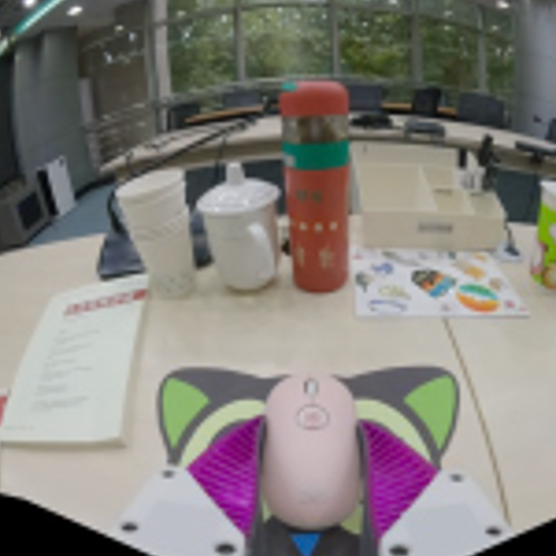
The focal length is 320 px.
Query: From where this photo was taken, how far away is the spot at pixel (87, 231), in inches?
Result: I'd say 107.8 inches.
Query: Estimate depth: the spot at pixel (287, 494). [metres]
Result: Looks like 0.113 metres.
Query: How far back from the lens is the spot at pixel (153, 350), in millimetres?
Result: Looks like 313 millimetres.
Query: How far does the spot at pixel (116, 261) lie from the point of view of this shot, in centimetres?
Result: Somewhere near 44.5 centimetres.
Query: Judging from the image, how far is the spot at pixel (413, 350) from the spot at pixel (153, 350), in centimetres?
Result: Around 25.6 centimetres, point to point.
